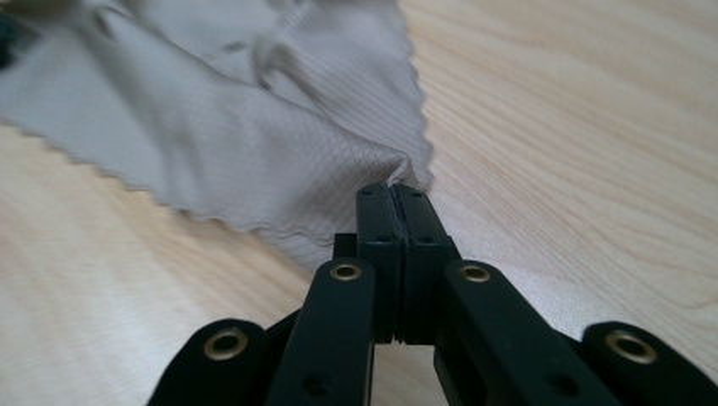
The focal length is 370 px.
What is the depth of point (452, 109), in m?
0.16
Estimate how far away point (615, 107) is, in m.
0.16
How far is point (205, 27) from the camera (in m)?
0.17
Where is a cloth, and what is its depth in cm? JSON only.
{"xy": [254, 109], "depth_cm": 13.0}
